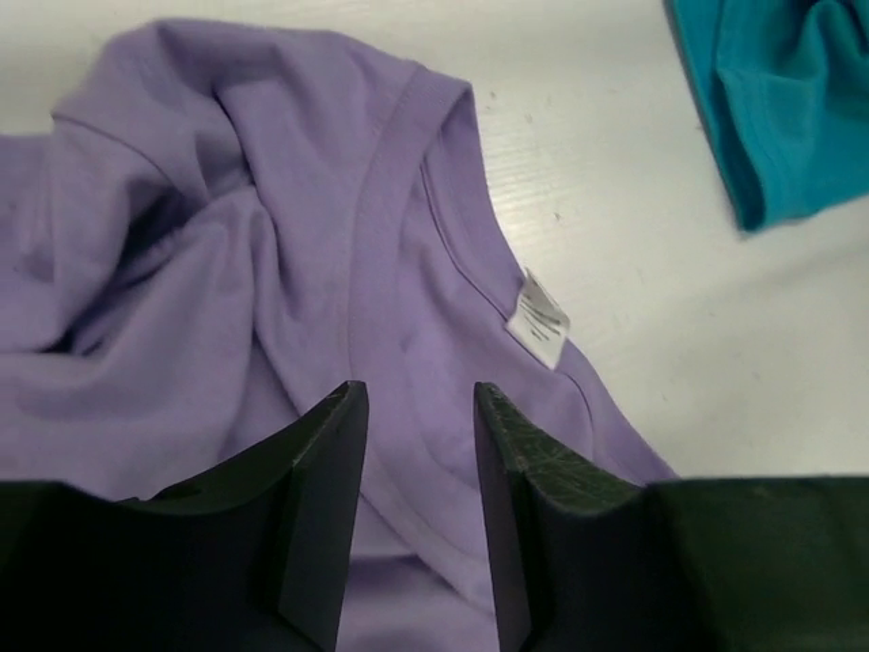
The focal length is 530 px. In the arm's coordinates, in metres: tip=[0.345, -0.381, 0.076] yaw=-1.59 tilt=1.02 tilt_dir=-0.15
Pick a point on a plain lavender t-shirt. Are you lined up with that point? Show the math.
Plain lavender t-shirt: pixel (249, 223)
Where the gripper would land if it went straight down: (394, 393)
Error right in the picture ≈ -0.052 m
Error up in the picture ≈ 0.056 m
Picture right, in the arm's axes = (cos(yaw), sin(yaw)) = (cos(-1.59), sin(-1.59)) = (-0.019, -1.000)
Picture up, in the arm's axes = (-sin(yaw), cos(yaw)) = (1.000, -0.019)
Move = error right · picture right + error up · picture up = -0.052 · (-0.019, -1.000) + 0.056 · (1.000, -0.019) = (0.057, 0.051) m
Goal = tip + move = (0.345, -0.381) + (0.057, 0.051) = (0.402, -0.330) m
Length of the move = √(0.057² + 0.051²) = 0.076 m
Lined up (within 0.02 m)? 0.076 ≥ 0.02, so no
